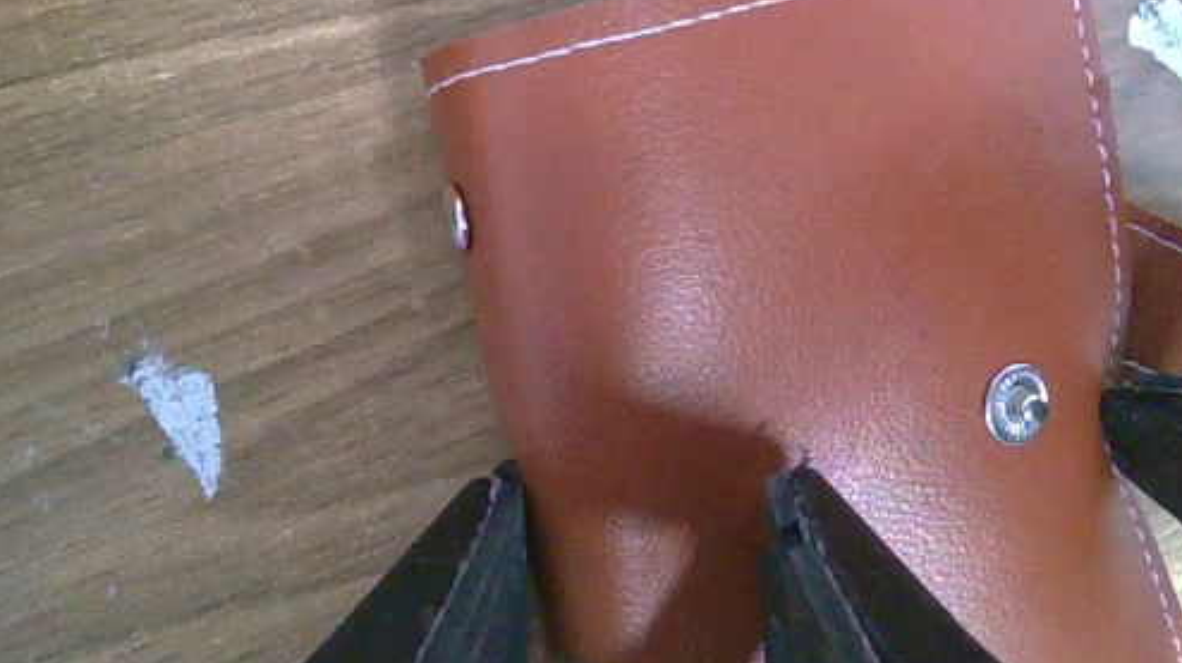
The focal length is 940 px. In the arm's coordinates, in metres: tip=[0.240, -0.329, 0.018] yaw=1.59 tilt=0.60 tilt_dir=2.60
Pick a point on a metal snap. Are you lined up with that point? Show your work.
Metal snap: at (1015, 393)
Going straight down, the gripper lands at: (645, 538)
Error right in the image ≈ 0.040 m
Error up in the image ≈ 0.013 m
Image right, in the arm's axes = (cos(yaw), sin(yaw)) = (cos(1.59), sin(1.59)) = (-0.019, 1.000)
Image up, in the arm's axes = (-sin(yaw), cos(yaw)) = (-1.000, -0.019)
Move = error right · image right + error up · image up = 0.040 · (-0.019, 1.000) + 0.013 · (-1.000, -0.019) = (-0.014, 0.040) m
Target = tip + move = (0.240, -0.329) + (-0.014, 0.040) = (0.226, -0.289) m
Distance to move = √((-0.014)² + 0.040²) = 0.042 m
Lined up (within 0.02 m)? 0.042 ≥ 0.02, so no
